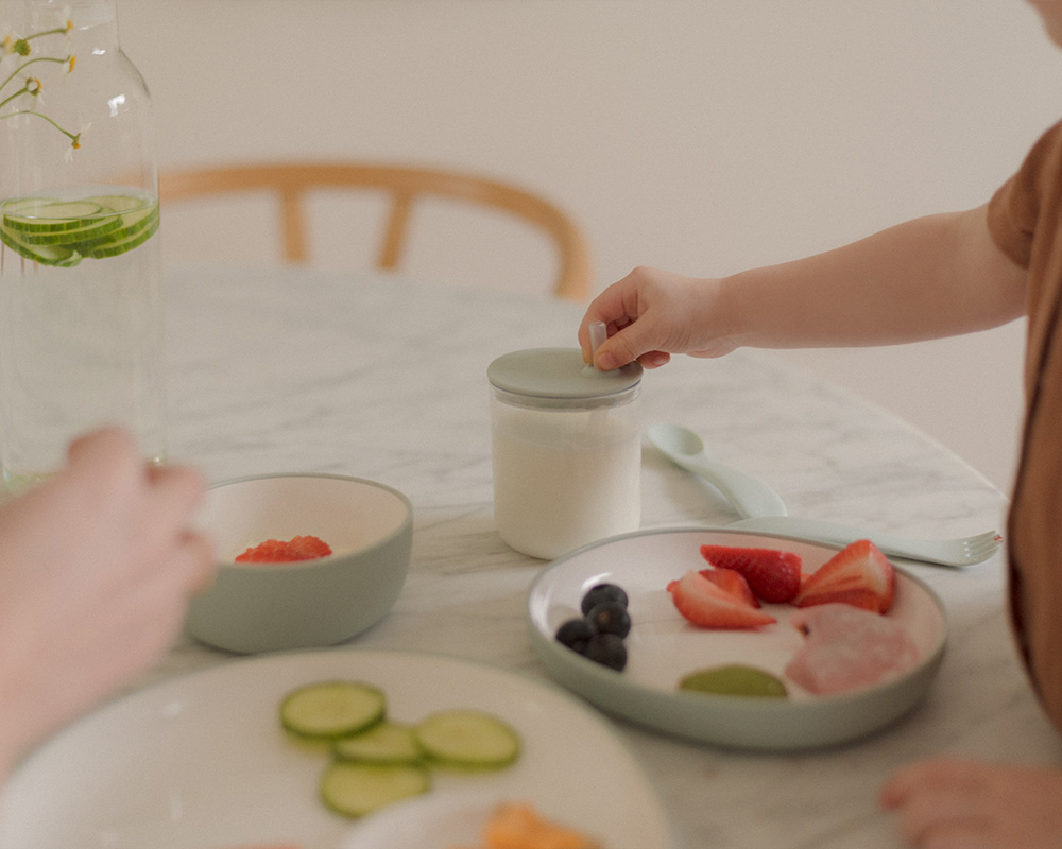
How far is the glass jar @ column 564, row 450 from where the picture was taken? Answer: 0.844 m
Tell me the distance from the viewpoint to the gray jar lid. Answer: 0.855 m
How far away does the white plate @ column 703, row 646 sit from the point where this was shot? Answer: 0.763 m
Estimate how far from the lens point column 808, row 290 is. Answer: 0.913 m
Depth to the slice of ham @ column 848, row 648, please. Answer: 0.725 m
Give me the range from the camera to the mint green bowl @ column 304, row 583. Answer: 0.747 m
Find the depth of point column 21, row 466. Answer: 0.895 m
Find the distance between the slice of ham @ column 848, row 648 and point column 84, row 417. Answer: 0.406 m
